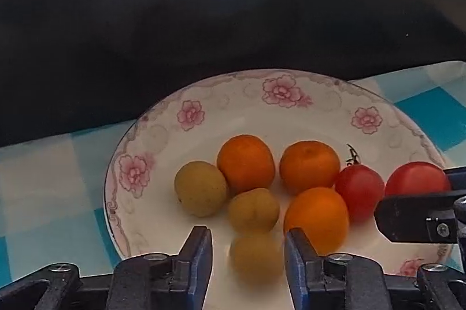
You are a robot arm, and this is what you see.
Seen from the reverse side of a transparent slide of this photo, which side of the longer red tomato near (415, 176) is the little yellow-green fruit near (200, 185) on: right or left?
Right.
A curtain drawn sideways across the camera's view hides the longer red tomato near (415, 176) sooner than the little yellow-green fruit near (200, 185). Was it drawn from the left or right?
Right.
